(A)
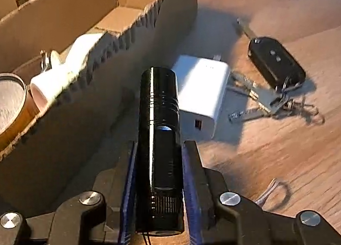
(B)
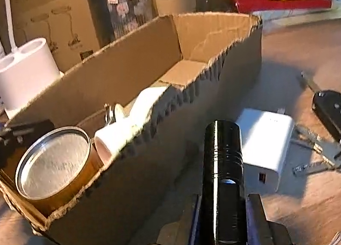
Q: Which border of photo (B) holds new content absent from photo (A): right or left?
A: left
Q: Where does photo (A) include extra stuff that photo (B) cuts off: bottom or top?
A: bottom
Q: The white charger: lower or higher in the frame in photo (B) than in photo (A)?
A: lower
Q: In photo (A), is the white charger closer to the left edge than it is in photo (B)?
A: yes
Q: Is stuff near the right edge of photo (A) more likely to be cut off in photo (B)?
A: yes
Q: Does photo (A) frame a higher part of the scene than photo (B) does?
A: no
